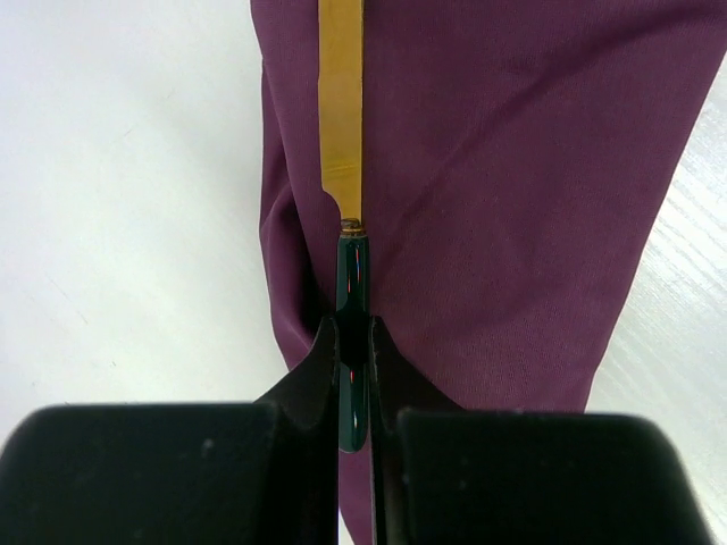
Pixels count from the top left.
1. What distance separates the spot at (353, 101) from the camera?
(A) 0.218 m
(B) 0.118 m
B
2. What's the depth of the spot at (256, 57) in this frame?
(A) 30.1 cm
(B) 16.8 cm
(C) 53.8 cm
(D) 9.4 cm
B
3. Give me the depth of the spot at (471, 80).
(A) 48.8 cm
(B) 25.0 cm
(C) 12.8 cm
C
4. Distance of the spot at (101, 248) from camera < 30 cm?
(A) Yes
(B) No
A
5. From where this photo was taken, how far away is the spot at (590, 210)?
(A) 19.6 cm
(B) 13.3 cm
B
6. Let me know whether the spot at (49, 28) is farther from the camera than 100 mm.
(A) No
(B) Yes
B
